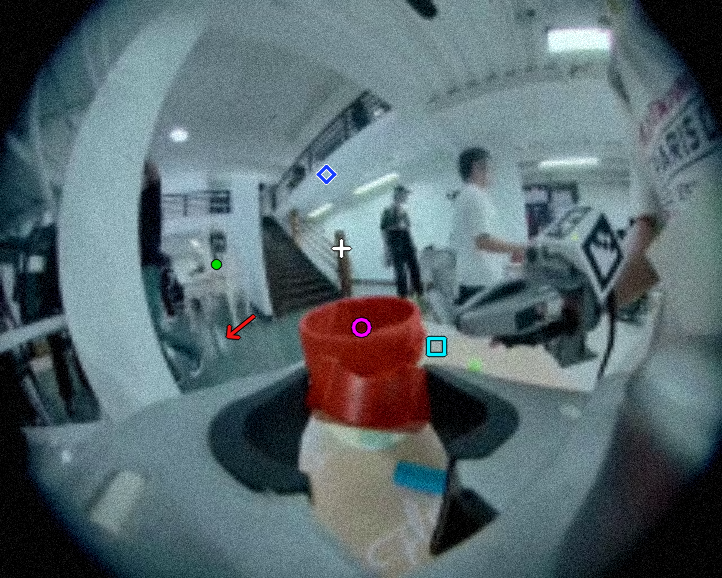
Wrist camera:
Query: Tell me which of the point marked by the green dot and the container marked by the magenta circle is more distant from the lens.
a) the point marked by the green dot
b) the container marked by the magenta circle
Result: a
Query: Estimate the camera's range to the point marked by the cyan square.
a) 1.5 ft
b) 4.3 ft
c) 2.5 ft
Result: a
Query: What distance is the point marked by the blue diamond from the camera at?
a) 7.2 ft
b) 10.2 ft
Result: b
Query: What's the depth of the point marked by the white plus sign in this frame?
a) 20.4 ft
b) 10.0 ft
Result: b
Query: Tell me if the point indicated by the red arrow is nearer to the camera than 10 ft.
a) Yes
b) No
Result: a
